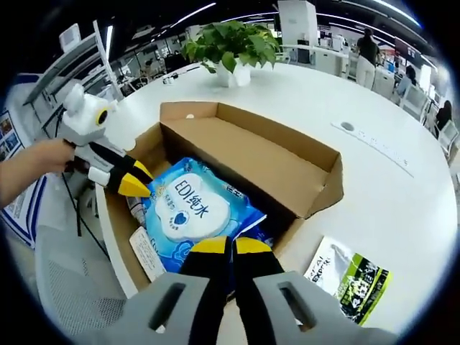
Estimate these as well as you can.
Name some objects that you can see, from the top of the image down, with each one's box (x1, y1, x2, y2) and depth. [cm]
green potted plant: [182, 21, 279, 87], 39.8 cm
brown cardboard box: [106, 102, 344, 290], 17.6 cm
white box: [129, 226, 165, 282], 12.9 cm

